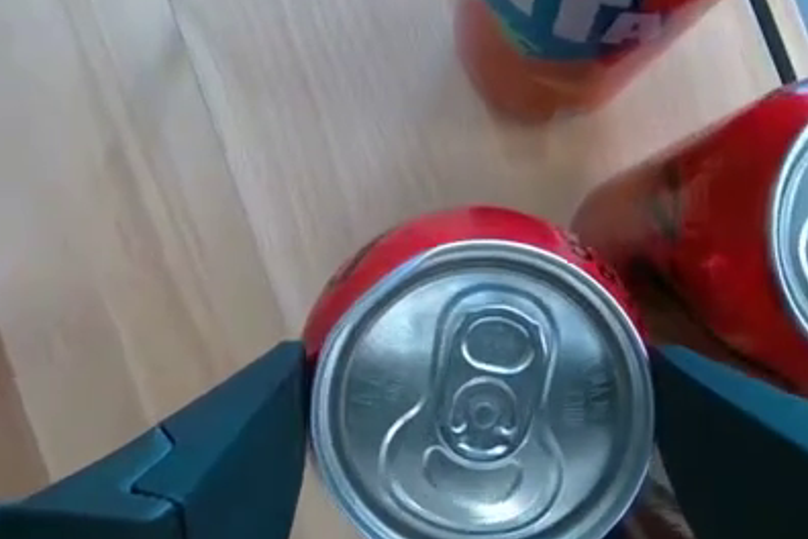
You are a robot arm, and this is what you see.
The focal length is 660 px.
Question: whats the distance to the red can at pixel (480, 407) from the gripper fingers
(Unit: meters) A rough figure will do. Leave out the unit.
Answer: 0.01

